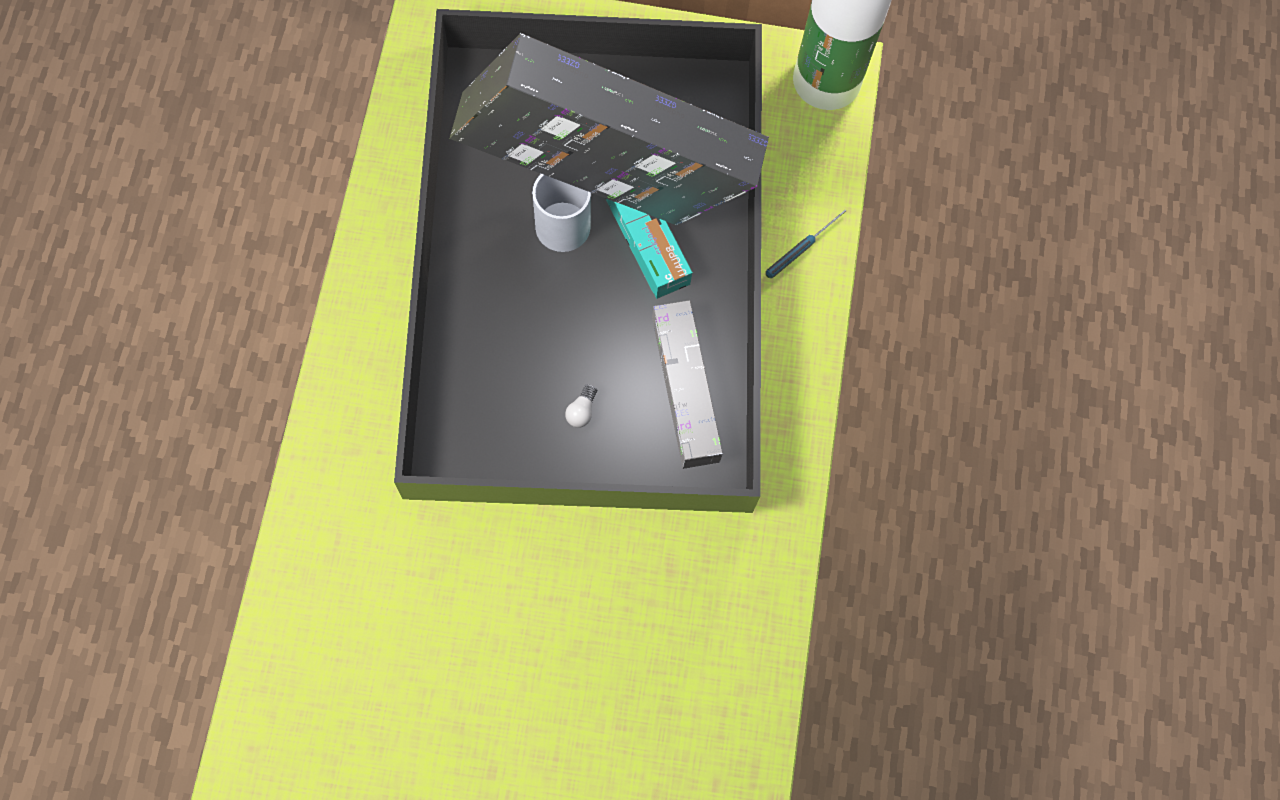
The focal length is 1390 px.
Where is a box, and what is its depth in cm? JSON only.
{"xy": [606, 133], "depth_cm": 142.5}
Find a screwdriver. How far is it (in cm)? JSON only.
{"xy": [796, 251], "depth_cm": 168.9}
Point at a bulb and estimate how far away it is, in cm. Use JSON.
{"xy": [581, 407], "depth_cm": 159.6}
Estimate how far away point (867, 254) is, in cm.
242.1
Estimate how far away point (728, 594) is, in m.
1.566
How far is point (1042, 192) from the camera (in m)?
2.471
